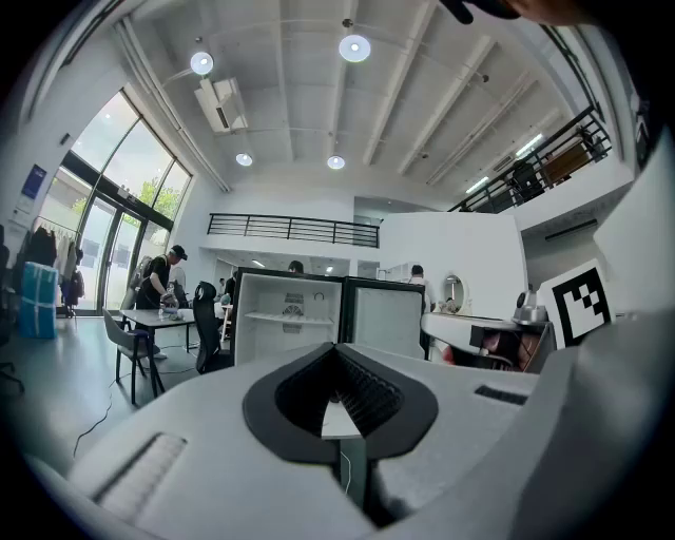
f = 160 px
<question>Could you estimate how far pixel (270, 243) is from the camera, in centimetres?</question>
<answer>454.3 centimetres</answer>
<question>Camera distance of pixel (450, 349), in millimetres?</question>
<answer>157 millimetres</answer>
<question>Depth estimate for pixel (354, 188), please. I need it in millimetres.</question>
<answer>4993 millimetres</answer>
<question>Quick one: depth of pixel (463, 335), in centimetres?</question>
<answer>12.6 centimetres</answer>
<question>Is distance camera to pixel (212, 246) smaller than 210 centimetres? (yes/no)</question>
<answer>No</answer>
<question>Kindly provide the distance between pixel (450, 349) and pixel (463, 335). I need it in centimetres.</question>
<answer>4.7 centimetres</answer>
